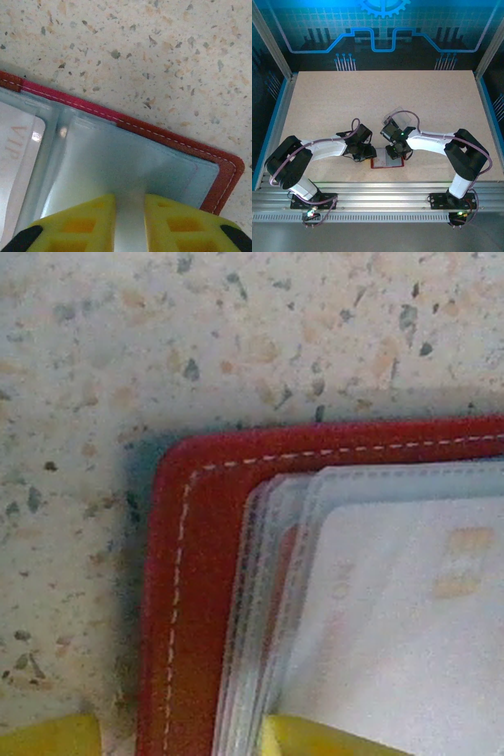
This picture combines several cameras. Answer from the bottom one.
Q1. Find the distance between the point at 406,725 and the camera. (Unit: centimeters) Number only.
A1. 11.7

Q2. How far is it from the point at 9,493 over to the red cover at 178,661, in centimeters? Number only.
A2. 3.5

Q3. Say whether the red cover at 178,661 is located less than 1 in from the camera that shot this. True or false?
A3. false

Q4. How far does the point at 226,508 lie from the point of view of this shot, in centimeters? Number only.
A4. 8.4

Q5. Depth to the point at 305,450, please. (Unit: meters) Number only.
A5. 0.087

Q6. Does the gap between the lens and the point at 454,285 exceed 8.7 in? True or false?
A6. false

